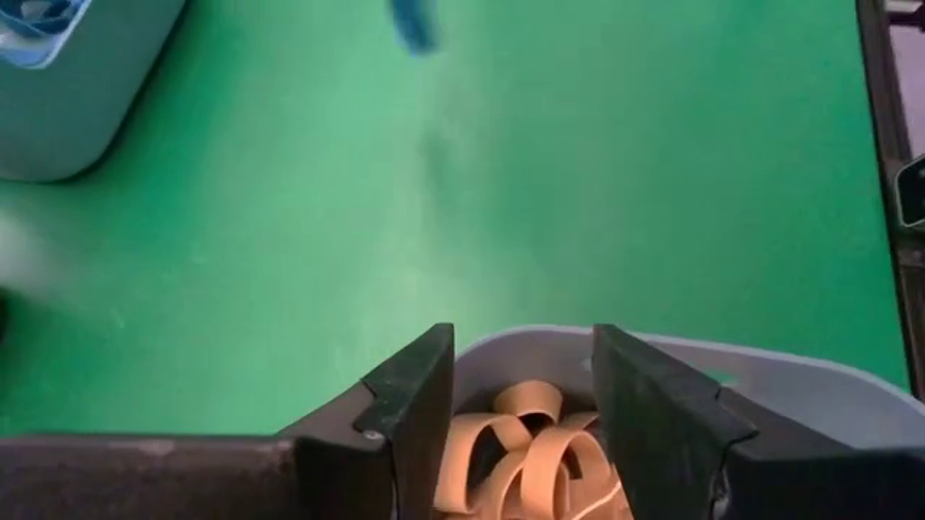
Input: From the tips of the fingers, how far forward along the approach axis is the teal basket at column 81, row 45?
Output: 247 mm forward.
Input: sideways offset the teal basket vs gripper
Output: Close to 270 mm to the left.
Input: Where is the teal basket vertically relative to where my hand is pointing, in the wrist camera image?
Output: Jog 88 mm up.
